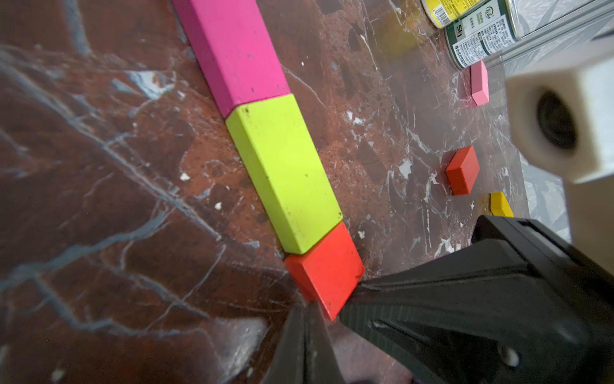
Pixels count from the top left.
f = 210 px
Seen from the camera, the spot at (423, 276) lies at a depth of 9.8 cm.
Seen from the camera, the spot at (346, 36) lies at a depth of 15.1 cm.
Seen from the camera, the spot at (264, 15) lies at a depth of 11.1 cm.
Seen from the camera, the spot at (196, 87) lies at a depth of 8.5 cm.
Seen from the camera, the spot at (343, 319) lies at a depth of 10.8 cm.
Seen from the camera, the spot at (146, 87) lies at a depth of 7.5 cm.
